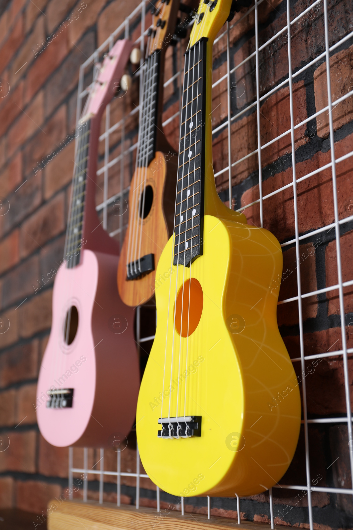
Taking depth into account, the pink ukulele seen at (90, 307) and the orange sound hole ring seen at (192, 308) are 7.1 inches apart.
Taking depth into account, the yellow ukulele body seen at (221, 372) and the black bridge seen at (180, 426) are 2.4 inches apart.
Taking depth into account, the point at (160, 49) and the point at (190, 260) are 11.9 inches apart.
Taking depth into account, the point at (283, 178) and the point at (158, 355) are 8.1 inches apart.
